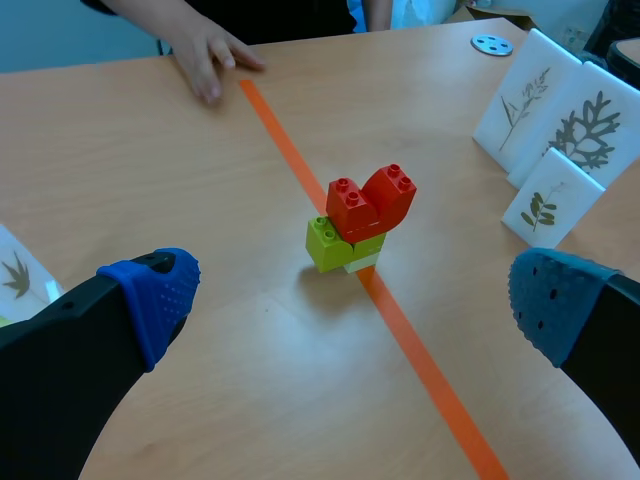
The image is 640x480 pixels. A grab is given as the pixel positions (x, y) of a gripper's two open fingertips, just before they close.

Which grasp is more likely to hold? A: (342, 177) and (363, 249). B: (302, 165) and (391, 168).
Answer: A

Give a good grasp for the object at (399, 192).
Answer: [[319, 209], [415, 209]]

